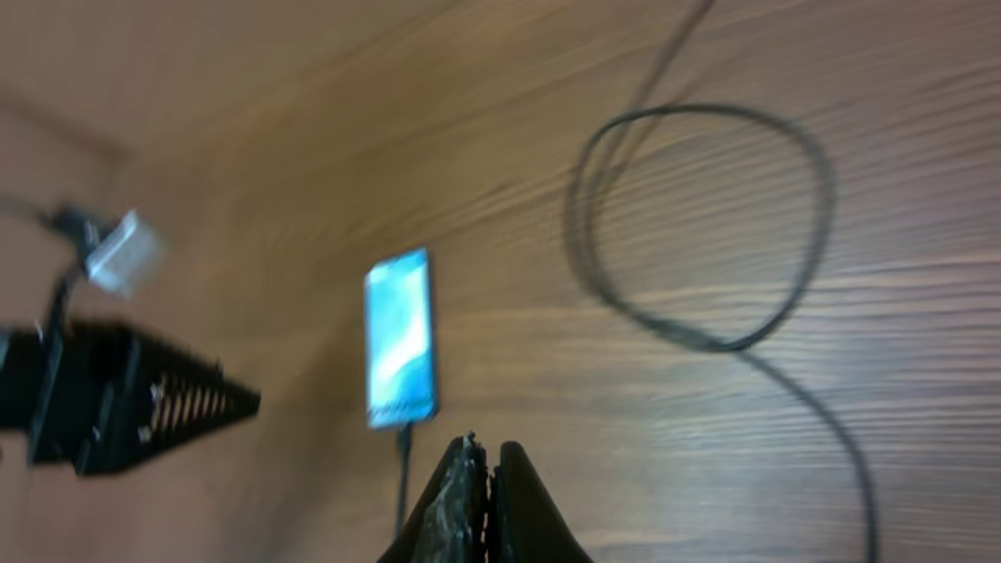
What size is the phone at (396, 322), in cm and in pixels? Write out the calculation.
True span: about 15.9 cm
Opposite edges: (393, 258), (403, 424)
Span in the image = sqrt((403 - 393)^2 + (424 - 258)^2) = 166 px
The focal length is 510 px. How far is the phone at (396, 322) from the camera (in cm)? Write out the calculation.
Distance = focal length * true span / span in the image = 510 * 15.9 / 166 = 48.8 cm
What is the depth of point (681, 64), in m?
0.413
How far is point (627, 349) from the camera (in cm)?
37.3
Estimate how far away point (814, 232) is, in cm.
33.1
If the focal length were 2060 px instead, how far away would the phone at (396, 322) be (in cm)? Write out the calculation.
Distance = focal length * true span / span in the image = 2060 * 15.9 / 166 = 197.3 cm
